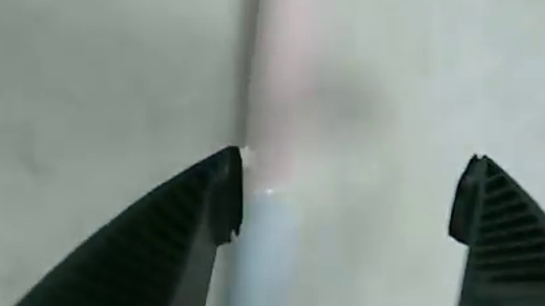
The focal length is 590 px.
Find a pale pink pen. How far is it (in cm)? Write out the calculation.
Position in the image: (283, 59)
Edge pixels: (248, 139), (301, 144)
Apparent size = √((301 - 248)² + (144 - 139)²) = 53 px
Physical size ≈ 1.4 cm
Depth = focal length · physical size / apparent size = 590 · 1.4 / 53 = 15.6 cm
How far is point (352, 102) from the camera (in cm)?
14.9
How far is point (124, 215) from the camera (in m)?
0.11
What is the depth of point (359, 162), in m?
0.15
